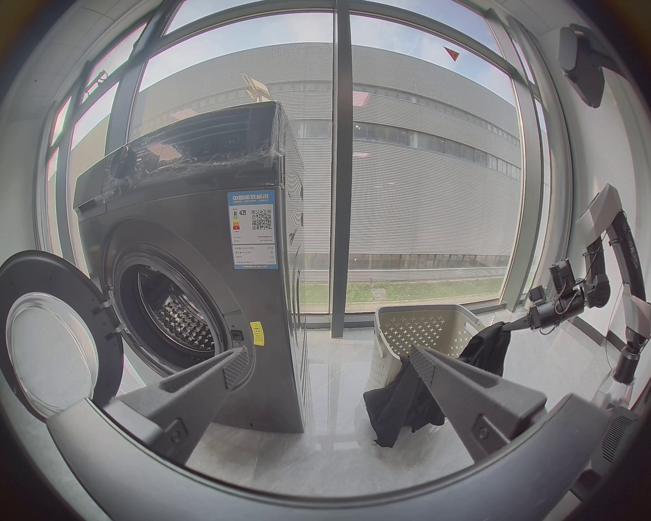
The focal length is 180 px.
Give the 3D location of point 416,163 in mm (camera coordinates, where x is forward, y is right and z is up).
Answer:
(811, 496, 527)

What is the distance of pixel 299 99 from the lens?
68.2cm

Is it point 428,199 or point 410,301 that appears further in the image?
point 410,301

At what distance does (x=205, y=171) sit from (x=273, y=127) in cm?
10.9

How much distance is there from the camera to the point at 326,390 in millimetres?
626

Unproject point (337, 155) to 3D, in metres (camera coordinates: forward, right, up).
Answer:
(0.660, 0.055, 0.433)

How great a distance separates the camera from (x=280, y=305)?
27.1 cm

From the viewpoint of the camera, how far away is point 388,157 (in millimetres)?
801

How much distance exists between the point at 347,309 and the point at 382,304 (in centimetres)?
22.6

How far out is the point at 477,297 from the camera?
3.633 ft

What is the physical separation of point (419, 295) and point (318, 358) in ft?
2.454

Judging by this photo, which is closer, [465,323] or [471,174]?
[465,323]

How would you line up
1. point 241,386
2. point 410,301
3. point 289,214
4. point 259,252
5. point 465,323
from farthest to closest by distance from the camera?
1. point 410,301
2. point 465,323
3. point 241,386
4. point 289,214
5. point 259,252

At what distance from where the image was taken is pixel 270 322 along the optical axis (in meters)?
0.280

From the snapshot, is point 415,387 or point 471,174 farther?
point 471,174

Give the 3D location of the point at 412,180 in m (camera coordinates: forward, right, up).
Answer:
(0.841, 0.474, 0.435)

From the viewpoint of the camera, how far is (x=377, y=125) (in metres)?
0.744

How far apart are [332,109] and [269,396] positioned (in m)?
1.135

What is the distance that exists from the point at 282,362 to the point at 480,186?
1.396 metres

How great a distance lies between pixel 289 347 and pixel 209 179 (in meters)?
0.302

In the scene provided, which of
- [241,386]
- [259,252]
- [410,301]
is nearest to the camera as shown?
[259,252]

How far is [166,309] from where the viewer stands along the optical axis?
1.391 ft

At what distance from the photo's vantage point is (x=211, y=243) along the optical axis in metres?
0.234
